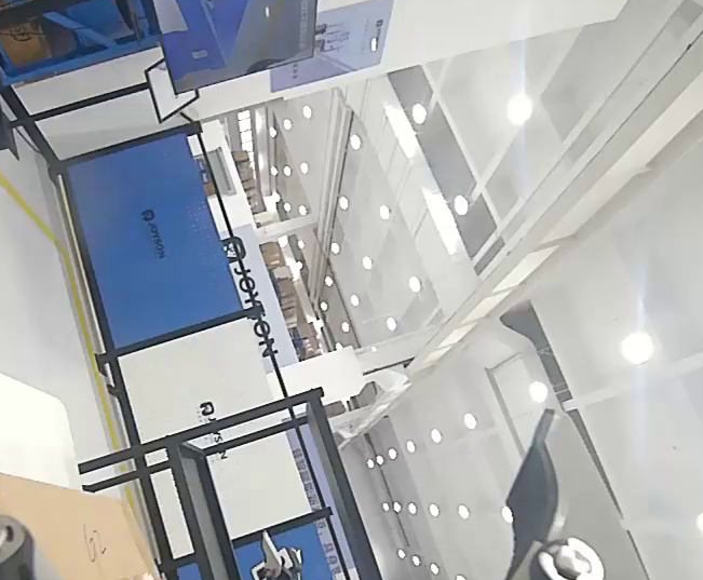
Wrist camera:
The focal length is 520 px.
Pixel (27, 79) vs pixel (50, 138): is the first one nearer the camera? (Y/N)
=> Y.
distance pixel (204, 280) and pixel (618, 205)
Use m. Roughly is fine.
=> 4.1 m.
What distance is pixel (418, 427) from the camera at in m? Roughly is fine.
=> 7.1 m.
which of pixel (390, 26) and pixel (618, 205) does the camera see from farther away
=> Pixel (618, 205).
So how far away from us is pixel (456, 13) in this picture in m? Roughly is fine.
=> 4.0 m.
